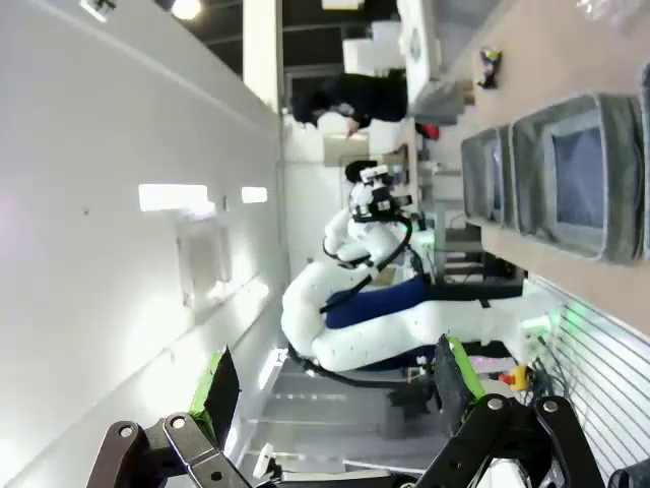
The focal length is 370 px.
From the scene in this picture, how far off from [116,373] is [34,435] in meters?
0.659

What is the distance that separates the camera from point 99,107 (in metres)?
1.748

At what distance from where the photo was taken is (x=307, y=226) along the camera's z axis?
17.018 ft

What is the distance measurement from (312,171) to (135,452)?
16.674 feet

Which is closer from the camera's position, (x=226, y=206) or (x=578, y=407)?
(x=578, y=407)

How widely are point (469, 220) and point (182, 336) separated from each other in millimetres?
2155

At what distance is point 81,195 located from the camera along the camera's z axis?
1.627 meters

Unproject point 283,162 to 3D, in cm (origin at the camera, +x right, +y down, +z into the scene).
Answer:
(-53.6, -126.4, 505.5)

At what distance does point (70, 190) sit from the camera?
1.546 m

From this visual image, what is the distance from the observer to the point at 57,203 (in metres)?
1.458

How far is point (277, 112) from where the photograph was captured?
474.3cm

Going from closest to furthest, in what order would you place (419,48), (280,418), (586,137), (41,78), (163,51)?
(586,137) → (41,78) → (419,48) → (163,51) → (280,418)

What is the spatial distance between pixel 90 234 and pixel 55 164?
0.423m

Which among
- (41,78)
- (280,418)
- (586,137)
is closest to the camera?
(586,137)

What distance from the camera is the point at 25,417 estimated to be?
1085 mm

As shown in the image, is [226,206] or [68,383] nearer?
[68,383]

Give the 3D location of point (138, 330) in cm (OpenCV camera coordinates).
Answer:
(-109.1, 46.0, 199.6)

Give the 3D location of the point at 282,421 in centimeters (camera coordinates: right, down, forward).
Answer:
(-41.8, 177.3, 365.0)

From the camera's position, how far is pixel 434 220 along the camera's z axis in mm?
2509

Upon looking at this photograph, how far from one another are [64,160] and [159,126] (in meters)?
0.981

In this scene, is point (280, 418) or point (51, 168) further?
point (280, 418)

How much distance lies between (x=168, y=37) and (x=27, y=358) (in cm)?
253.4

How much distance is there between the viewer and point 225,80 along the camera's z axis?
3.450 metres
